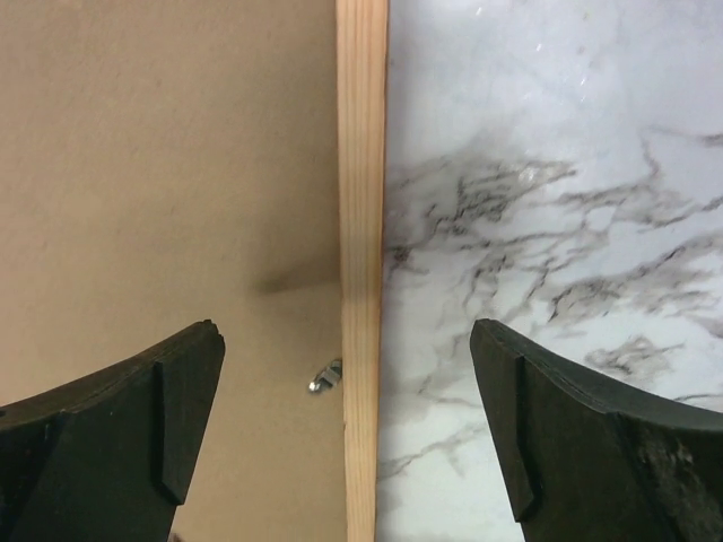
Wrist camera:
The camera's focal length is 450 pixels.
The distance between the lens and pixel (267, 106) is 0.150 m.
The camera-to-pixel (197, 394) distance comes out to 0.126 m.
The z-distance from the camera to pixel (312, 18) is 0.137 m.
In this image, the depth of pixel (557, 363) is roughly 0.101 m.
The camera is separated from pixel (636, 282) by 0.165 m.
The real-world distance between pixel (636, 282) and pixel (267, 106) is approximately 0.149 m.
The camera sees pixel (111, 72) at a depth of 0.149 m.
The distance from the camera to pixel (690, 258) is 0.159 m.
